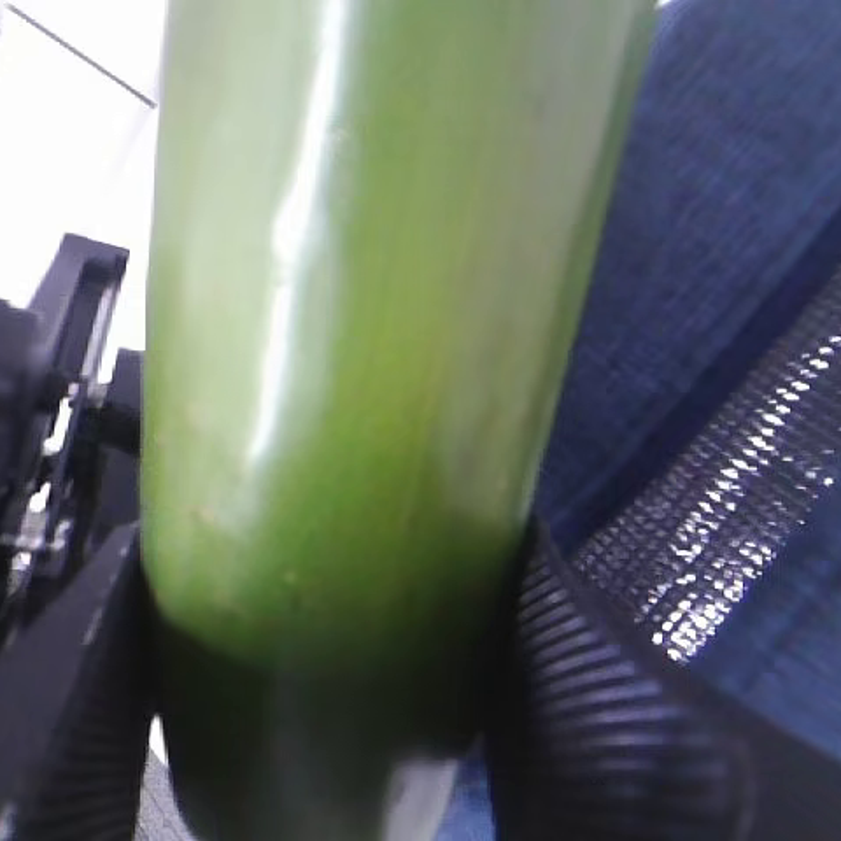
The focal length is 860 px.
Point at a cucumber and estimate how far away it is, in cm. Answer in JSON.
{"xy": [386, 170], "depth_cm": 7.2}
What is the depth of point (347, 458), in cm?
8.1
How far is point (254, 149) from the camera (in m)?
0.07
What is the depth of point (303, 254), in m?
0.07
